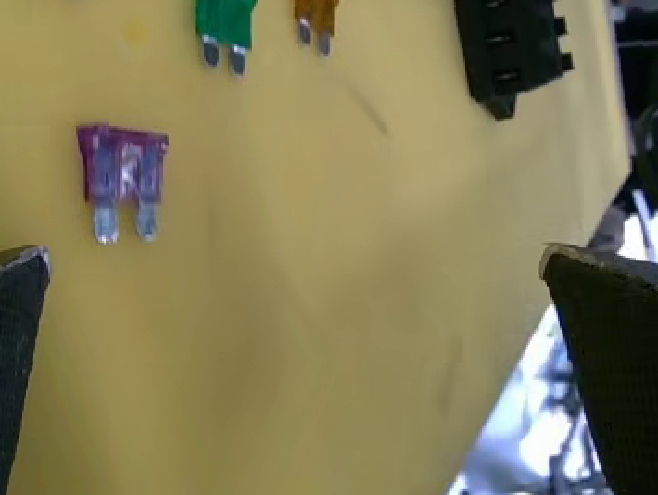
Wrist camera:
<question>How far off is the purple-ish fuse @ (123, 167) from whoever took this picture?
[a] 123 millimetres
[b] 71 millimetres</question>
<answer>a</answer>
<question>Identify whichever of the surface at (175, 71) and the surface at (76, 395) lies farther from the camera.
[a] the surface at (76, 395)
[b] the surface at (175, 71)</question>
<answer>b</answer>
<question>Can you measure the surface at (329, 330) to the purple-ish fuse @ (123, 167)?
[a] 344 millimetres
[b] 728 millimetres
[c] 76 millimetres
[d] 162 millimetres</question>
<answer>c</answer>
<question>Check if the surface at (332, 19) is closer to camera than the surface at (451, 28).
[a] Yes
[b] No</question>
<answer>a</answer>
